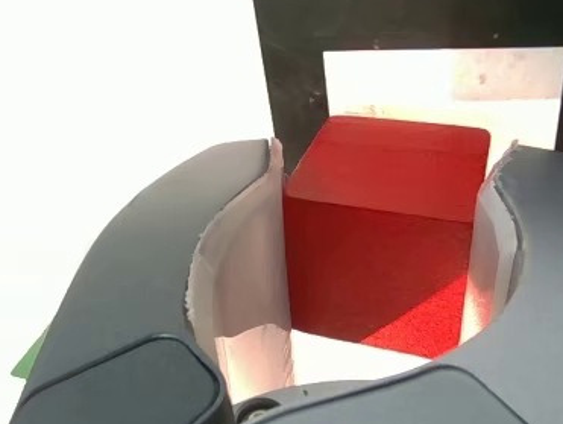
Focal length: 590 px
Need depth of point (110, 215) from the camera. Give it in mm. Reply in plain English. The camera is separated from point (110, 215) by 226 millimetres.
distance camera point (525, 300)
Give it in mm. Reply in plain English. From where the picture was taken, point (525, 300) is about 70 millimetres away.
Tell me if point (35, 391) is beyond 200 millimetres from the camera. no
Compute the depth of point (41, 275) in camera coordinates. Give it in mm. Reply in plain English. The camera is separated from point (41, 275) by 262 millimetres.
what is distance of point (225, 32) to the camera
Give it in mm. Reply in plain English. Point (225, 32) appears at a camera distance of 167 millimetres.
